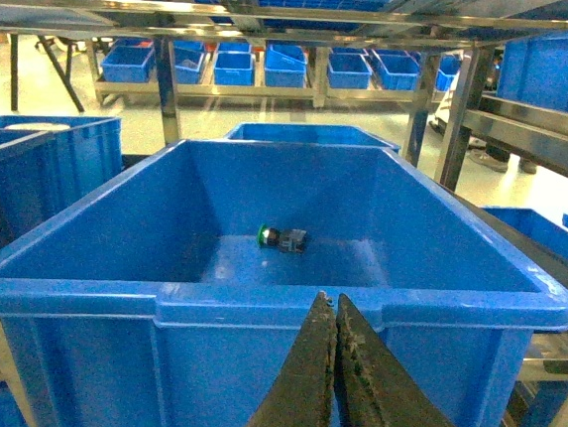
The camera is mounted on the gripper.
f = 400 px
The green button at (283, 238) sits 64.6cm from the camera.
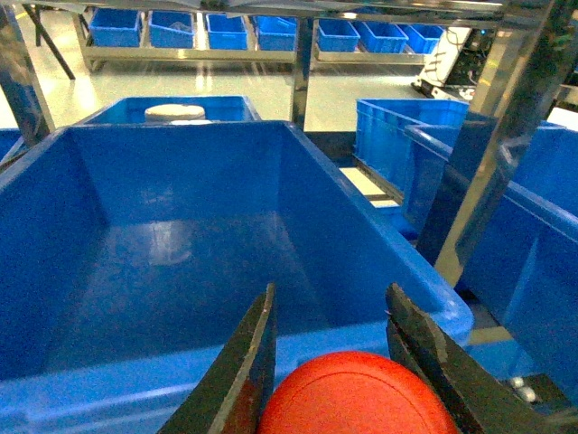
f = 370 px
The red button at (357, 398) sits 6.5cm from the camera.
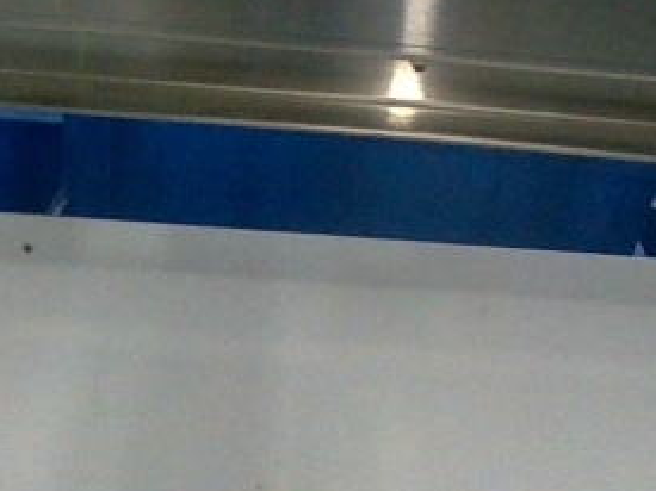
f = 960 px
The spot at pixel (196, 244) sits 44.3cm from the camera.
